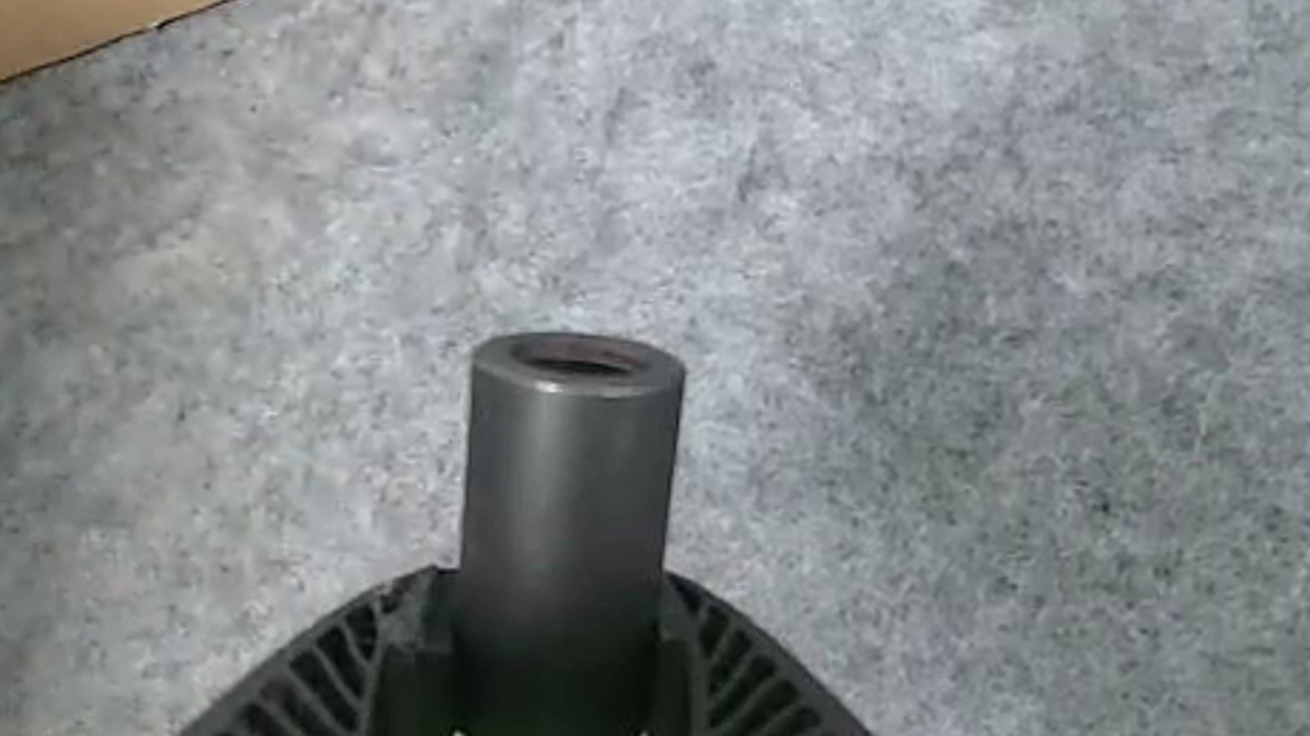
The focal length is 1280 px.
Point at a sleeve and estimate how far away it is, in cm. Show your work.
Position in the image: (572, 524)
Opposite edges: (460, 540), (664, 557)
Size in the image = √((664 − 460)² + (557 − 540)²) = 205 px
Actual size ≈ 2.0 cm
Depth = focal length × actual size ÷ size in the image = 1280 × 2.0 ÷ 205 = 12.5 cm
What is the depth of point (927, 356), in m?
0.220
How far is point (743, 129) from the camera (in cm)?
23.9
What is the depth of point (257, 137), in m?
0.264
